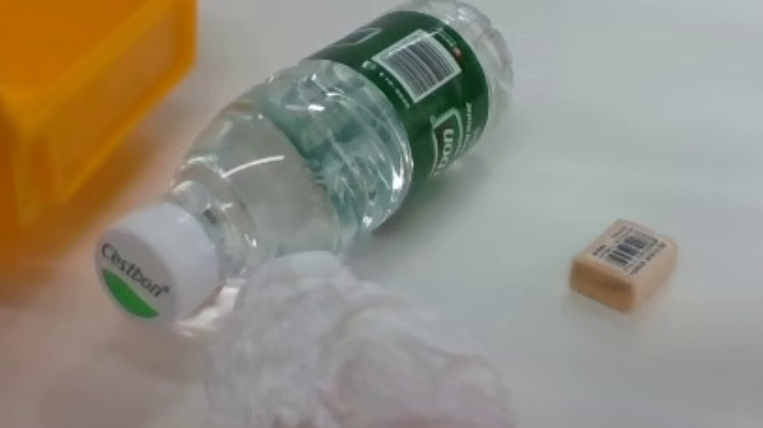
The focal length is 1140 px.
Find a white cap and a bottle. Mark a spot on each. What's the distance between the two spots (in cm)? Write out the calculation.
White cap: pixel (154, 258), depth ≈ 29.7 cm
Bottle: pixel (316, 156), depth ≈ 33.8 cm
Offset across the image ≈ 4.7 cm
Depth offset = 33.8 - 29.7 = 4.1 cm
Total distance = sqrt(offset across the image^2 + depth offset^2) = sqrt(4.7^2 + 4.1^2) = 6.2 cm
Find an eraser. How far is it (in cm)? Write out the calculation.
Position in the image: (629, 262)
Edges: (588, 249), (663, 283)
Size in pixels = sqrt((663 - 588)^2 + (283 - 249)^2) = 82 px
True size ≈ 2.7 cm
Distance = focal length * true size / size in pixels = 1140 * 2.7 / 82 = 37.5 cm
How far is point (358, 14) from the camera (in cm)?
55.6
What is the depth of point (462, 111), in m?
0.387
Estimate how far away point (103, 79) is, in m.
0.354
